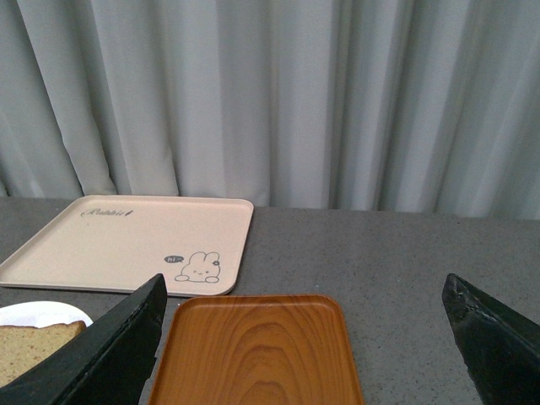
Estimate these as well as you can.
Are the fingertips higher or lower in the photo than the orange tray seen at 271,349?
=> Higher.
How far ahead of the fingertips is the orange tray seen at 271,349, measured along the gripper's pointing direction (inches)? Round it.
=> 7 in.
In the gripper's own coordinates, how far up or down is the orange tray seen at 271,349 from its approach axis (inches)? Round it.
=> 11 in down.
